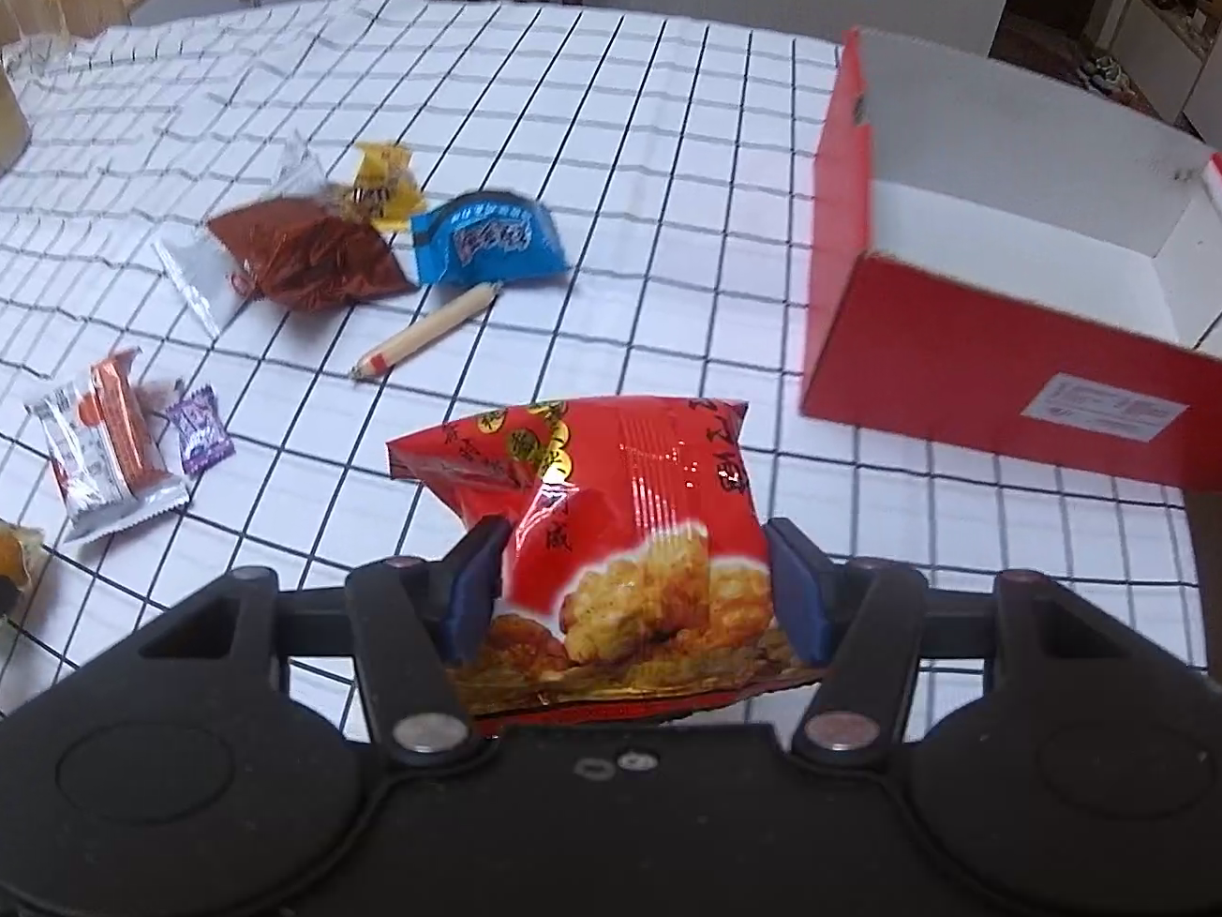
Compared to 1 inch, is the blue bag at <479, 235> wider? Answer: Yes.
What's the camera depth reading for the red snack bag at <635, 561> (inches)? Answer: 5.1 inches.
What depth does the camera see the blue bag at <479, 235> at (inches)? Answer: 13.4 inches.
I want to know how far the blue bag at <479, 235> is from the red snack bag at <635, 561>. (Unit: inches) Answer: 9.8 inches.
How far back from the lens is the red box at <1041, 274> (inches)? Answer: 15.4 inches.
